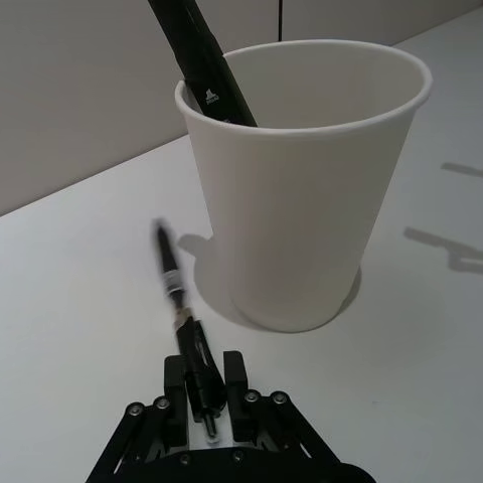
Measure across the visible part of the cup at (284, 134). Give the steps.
Physical size ≈ 13.8 cm
Edges: (215, 309), (322, 40)
Apparent size = √((322 - 215)² + (309 - 40)²) = 289 px
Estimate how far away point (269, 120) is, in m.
0.191
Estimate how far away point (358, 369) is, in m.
0.177
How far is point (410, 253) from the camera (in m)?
0.226
